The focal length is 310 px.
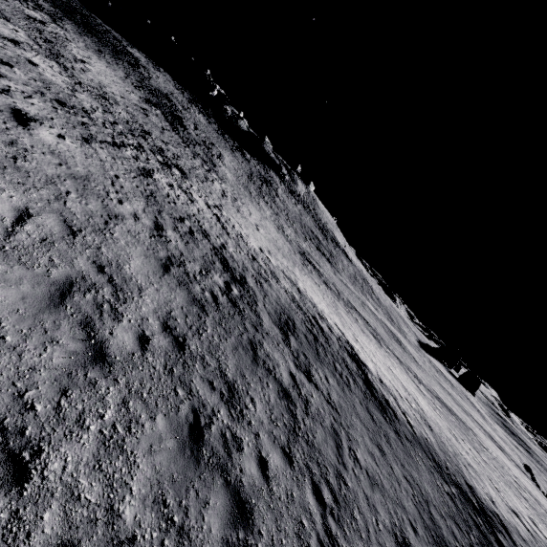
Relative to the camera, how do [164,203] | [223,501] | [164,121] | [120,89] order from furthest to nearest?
[164,121], [120,89], [164,203], [223,501]

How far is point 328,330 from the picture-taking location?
62.5ft

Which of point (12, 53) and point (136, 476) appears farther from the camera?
point (12, 53)

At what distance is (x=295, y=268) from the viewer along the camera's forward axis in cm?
2897

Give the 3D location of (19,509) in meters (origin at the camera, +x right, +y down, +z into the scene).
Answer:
(-3.22, 2.99, 3.90)

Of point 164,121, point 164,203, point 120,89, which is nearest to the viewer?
point 164,203

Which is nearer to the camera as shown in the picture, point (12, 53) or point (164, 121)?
point (12, 53)

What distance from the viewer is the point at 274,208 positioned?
168ft

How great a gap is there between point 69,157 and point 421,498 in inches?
705

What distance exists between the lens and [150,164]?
1866 centimetres

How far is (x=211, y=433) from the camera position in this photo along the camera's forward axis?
6775 millimetres

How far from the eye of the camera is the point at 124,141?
18607 millimetres

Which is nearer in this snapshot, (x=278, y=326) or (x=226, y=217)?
(x=278, y=326)

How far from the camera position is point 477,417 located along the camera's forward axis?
49047mm

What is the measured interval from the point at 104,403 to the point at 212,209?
17591 mm

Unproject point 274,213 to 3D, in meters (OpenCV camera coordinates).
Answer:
(0.29, -9.40, 48.58)

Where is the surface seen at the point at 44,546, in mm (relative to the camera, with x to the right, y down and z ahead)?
(-2856, 3413, 3822)

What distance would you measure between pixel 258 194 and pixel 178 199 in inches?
1319

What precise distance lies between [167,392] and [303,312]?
39.8 ft

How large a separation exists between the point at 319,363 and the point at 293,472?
6447 millimetres

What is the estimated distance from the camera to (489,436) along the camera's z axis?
39.3 m

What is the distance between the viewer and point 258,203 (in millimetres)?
44718

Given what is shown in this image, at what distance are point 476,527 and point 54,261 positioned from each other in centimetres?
1840
